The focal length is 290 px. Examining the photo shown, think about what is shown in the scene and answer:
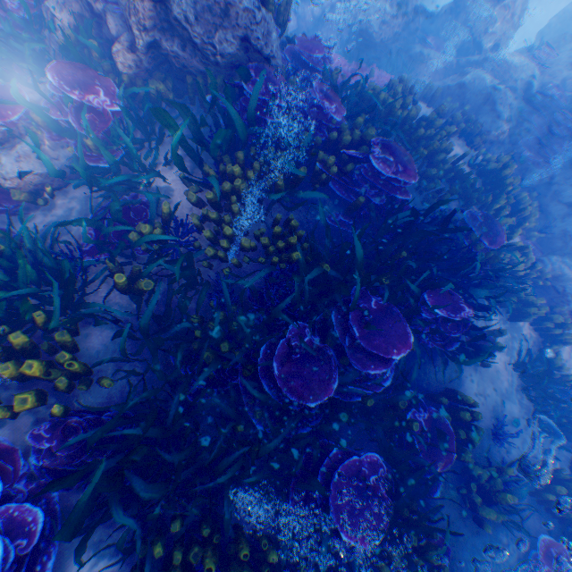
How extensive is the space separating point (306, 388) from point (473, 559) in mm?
4338

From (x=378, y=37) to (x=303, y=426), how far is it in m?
13.9

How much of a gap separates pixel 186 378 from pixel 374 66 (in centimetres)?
1129

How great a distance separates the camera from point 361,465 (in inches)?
157

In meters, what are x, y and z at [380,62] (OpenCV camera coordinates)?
(4.11, -9.77, 12.48)

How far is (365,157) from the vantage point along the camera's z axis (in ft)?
16.4

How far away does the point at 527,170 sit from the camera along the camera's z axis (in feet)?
31.6

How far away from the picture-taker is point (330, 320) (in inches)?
186

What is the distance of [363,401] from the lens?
4.49m

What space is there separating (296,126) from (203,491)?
5790 mm

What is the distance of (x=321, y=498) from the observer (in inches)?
151

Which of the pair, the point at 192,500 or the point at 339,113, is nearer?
the point at 192,500

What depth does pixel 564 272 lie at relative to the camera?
809 centimetres

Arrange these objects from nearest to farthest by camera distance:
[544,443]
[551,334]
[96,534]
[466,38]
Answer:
[96,534] < [544,443] < [551,334] < [466,38]

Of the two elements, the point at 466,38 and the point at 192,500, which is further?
the point at 466,38

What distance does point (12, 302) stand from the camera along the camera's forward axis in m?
3.79

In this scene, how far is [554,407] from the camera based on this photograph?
6570 millimetres

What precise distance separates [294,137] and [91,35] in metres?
4.00

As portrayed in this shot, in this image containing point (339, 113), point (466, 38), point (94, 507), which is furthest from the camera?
point (466, 38)

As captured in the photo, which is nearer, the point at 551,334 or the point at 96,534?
the point at 96,534

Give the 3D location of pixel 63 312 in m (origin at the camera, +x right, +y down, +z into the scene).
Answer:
(-2.95, 0.35, 3.79)

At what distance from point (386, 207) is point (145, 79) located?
4.92 meters

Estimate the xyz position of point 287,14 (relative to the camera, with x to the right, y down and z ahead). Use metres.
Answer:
(0.02, -4.92, 5.19)
